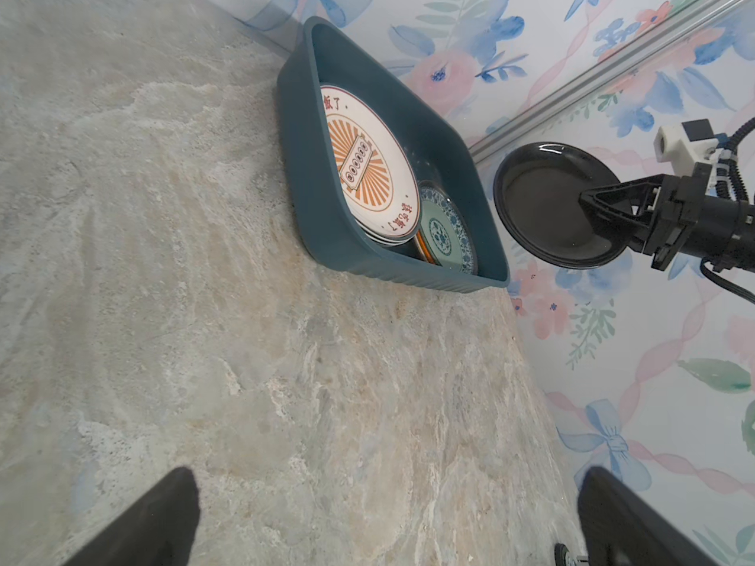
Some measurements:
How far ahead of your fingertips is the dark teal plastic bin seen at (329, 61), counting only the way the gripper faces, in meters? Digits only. 0.421
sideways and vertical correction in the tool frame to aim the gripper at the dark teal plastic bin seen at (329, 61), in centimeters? 6.4 to the left / 7.4 up
